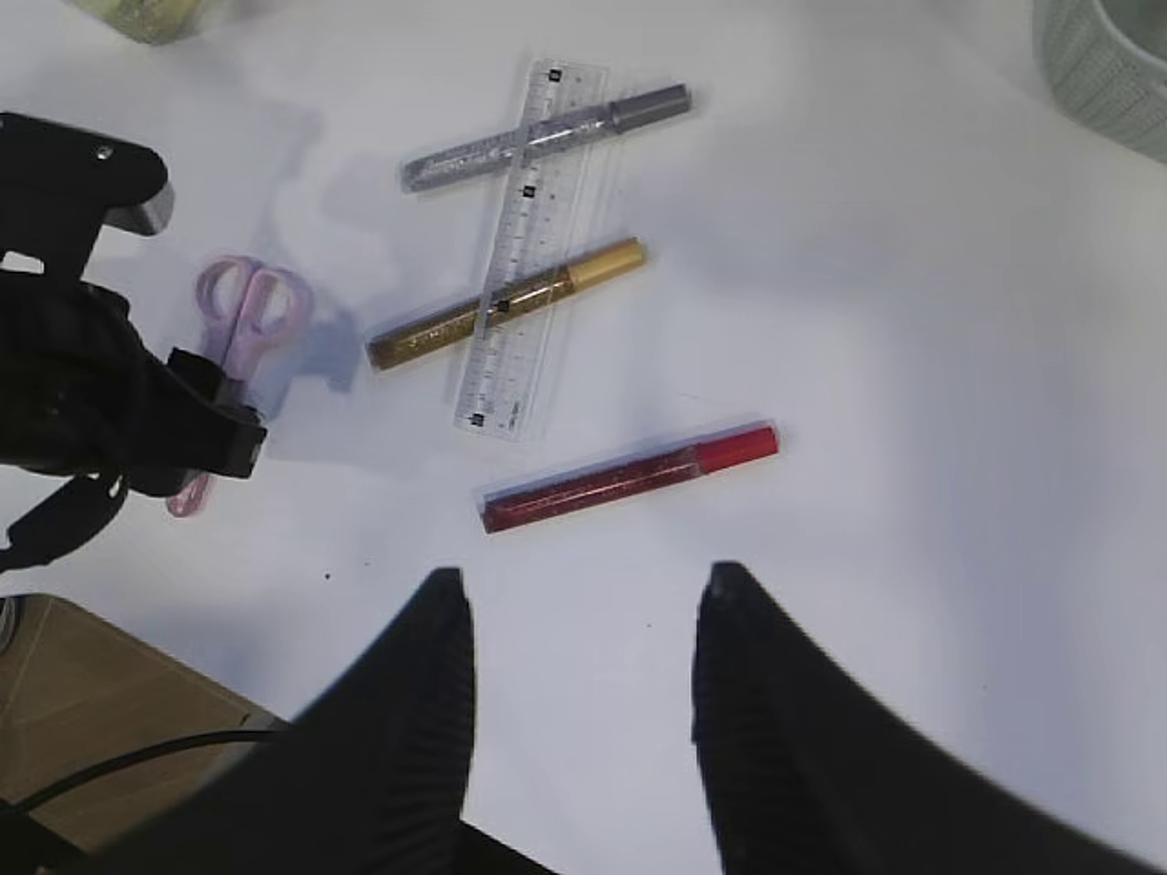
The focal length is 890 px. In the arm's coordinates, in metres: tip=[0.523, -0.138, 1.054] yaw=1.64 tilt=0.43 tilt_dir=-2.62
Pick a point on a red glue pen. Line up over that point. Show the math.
Red glue pen: at (629, 474)
Spot straight below the gripper: (689, 437)
Error right in the image ≈ -0.024 m
Error up in the image ≈ -0.015 m
Image right, in the arm's axes = (cos(yaw), sin(yaw)) = (cos(1.64), sin(1.64)) = (-0.069, 0.998)
Image up, in the arm's axes = (-sin(yaw), cos(yaw)) = (-0.998, -0.069)
Move = error right × image right + error up × image up = -0.024 × (-0.069, 0.998) + (-0.015) × (-0.998, -0.069) = (0.017, -0.023) m
New position = tip + move = (0.523, -0.138) + (0.017, -0.023) = (0.540, -0.161) m
Length of the move = √(0.017² + (-0.023)²) = 0.029 m
Lined up before the move (within 0.02 m)? 0.029 ≥ 0.02, so no
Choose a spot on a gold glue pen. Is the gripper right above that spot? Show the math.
Gold glue pen: at (502, 303)
Spot straight below the gripper: (689, 437)
Error right in the image ≈ -0.080 m
Error up in the image ≈ 0.058 m
Image right, in the arm's axes = (cos(yaw), sin(yaw)) = (cos(1.64), sin(1.64)) = (-0.069, 0.998)
Image up, in the arm's axes = (-sin(yaw), cos(yaw)) = (-0.998, -0.069)
Move = error right × image right + error up × image up = -0.080 × (-0.069, 0.998) + 0.058 × (-0.998, -0.069) = (-0.052, -0.084) m
New position = tip + move = (0.523, -0.138) + (-0.052, -0.084) = (0.471, -0.222) m
Length of the move = √((-0.052)² + (-0.084)²) = 0.099 m
Lined up (within 0.02 m)? 0.099 ≥ 0.02, so no
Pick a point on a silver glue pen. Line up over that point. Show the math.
Silver glue pen: at (549, 133)
Spot straight below the gripper: (689, 437)
Error right in the image ≈ -0.060 m
Error up in the image ≈ 0.130 m
Image right, in the arm's axes = (cos(yaw), sin(yaw)) = (cos(1.64), sin(1.64)) = (-0.069, 0.998)
Image up, in the arm's axes = (-sin(yaw), cos(yaw)) = (-0.998, -0.069)
Move = error right × image right + error up × image up = -0.060 × (-0.069, 0.998) + 0.130 × (-0.998, -0.069) = (-0.126, -0.069) m
New position = tip + move = (0.523, -0.138) + (-0.126, -0.069) = (0.397, -0.207) m
Length of the move = √((-0.126)² + (-0.069)²) = 0.144 m
Lined up before the move (within 0.02 m)? 0.144 ≥ 0.02, so no
